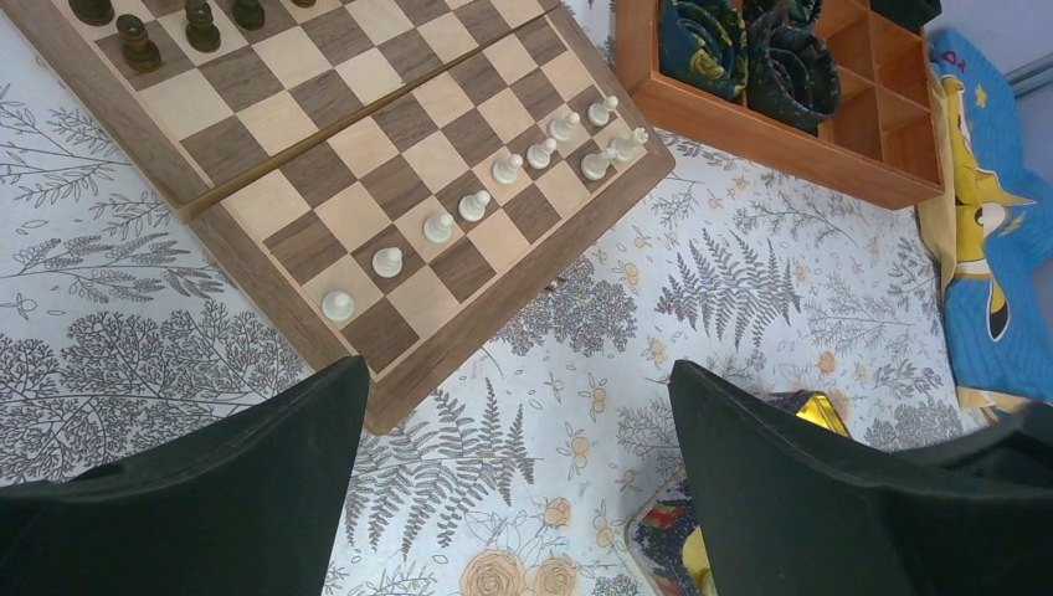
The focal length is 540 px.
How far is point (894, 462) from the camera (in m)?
0.078
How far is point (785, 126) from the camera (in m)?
0.424
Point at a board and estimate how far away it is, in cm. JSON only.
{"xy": [297, 230], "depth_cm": 27.8}
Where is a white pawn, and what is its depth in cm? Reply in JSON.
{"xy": [601, 111], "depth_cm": 37.0}
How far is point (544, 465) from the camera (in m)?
0.337
